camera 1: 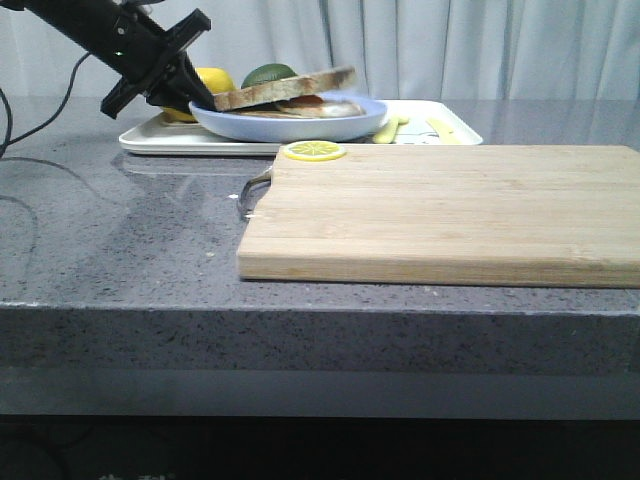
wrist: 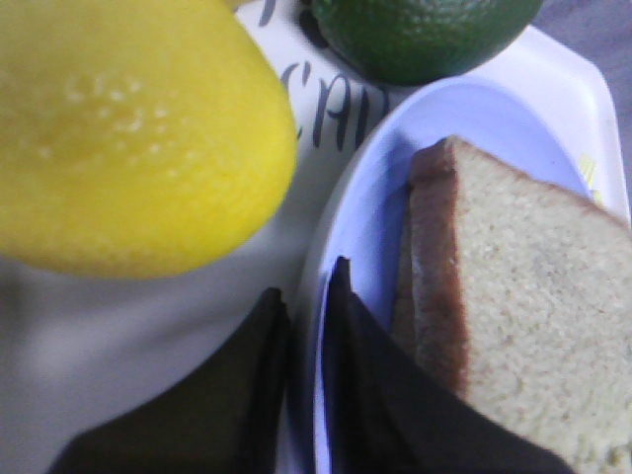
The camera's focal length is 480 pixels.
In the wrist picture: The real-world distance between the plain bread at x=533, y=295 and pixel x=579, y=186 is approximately 111 millimetres.
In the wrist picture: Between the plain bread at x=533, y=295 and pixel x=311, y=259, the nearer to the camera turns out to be pixel x=311, y=259.
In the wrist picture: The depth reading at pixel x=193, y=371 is 80 millimetres.
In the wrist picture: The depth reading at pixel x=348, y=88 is 189 millimetres.
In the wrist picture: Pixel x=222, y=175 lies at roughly 90 millimetres from the camera.
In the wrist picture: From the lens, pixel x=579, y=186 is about 242 millimetres away.
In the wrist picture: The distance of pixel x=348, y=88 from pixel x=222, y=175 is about 112 millimetres.
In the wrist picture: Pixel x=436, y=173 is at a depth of 161 millimetres.
